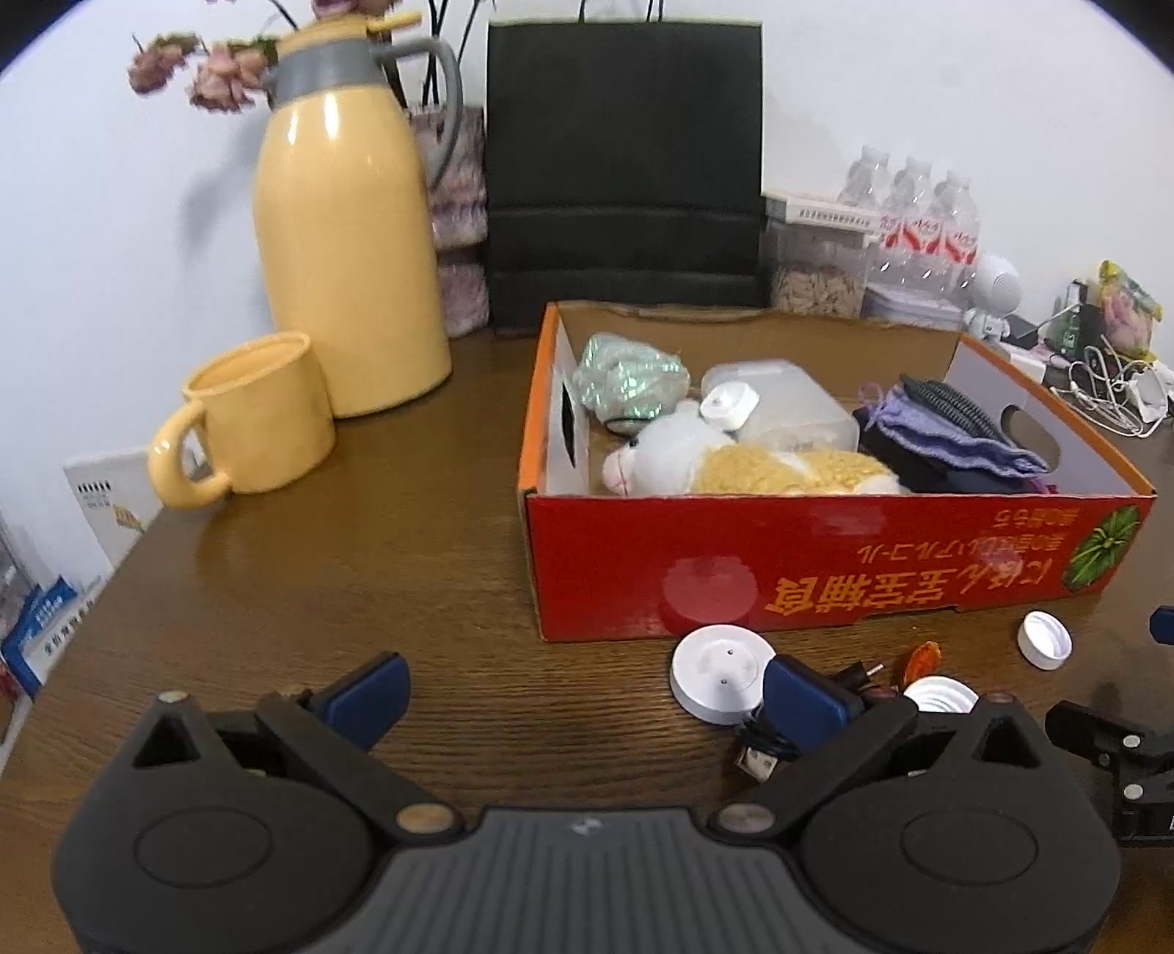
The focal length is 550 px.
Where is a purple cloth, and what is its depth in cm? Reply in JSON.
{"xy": [952, 440], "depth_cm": 21.3}
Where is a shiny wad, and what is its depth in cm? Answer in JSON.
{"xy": [629, 375], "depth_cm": 30.7}
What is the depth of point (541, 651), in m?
0.21
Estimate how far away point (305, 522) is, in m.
0.28
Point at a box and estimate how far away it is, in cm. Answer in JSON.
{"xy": [806, 566], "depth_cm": 18.6}
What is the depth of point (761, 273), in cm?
48.5
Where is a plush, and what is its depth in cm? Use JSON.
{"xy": [748, 459], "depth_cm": 20.6}
